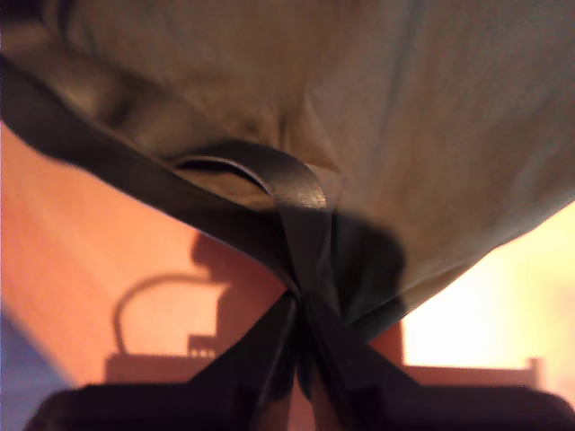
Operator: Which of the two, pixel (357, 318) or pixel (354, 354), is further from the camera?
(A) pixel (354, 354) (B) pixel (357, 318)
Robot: (B) pixel (357, 318)
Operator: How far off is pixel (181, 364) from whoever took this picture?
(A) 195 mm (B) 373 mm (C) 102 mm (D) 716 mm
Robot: (A) 195 mm
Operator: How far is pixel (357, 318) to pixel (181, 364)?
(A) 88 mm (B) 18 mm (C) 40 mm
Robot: (A) 88 mm
